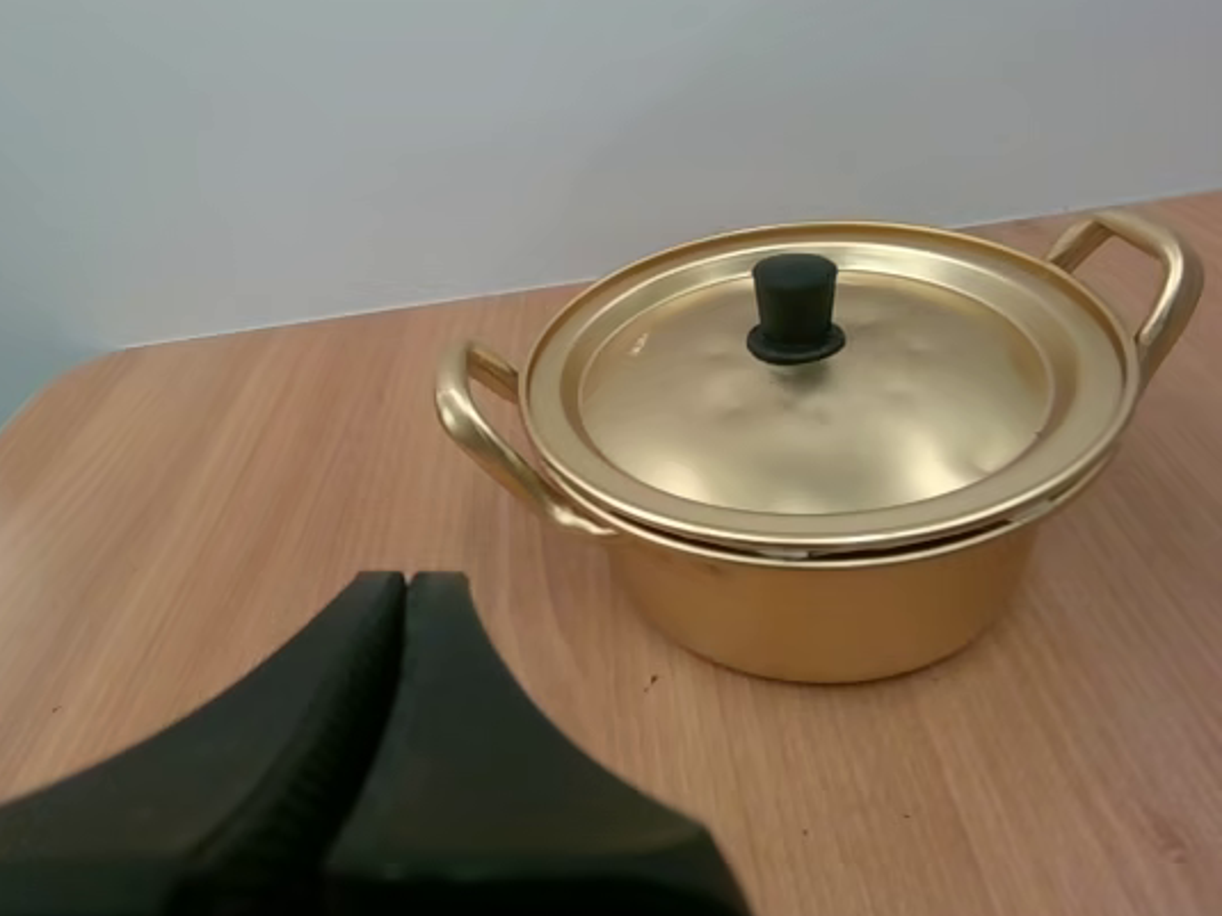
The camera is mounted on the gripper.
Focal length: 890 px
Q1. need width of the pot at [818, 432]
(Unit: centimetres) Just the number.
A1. 16.1

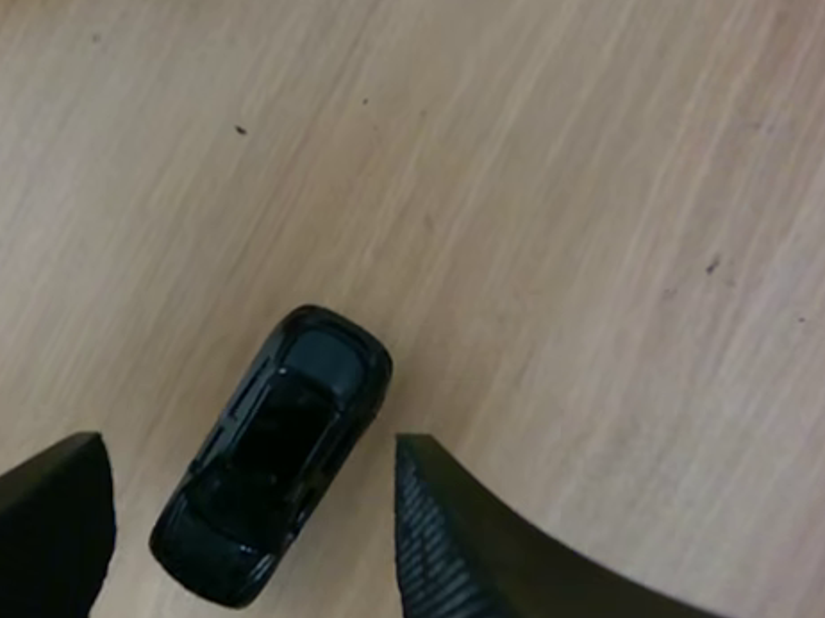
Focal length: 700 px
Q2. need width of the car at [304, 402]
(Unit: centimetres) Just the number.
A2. 2.7

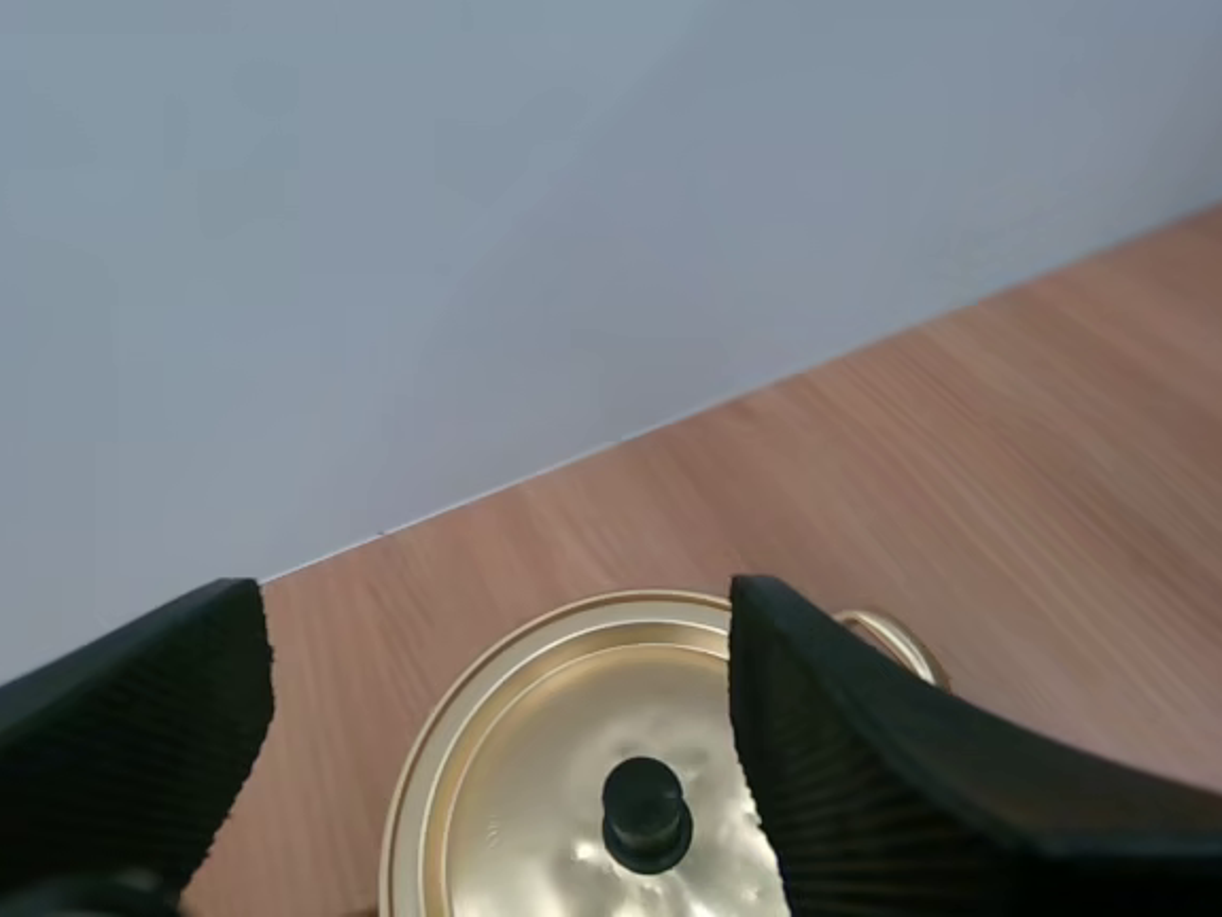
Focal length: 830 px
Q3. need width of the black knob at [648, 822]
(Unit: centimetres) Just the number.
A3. 2.6

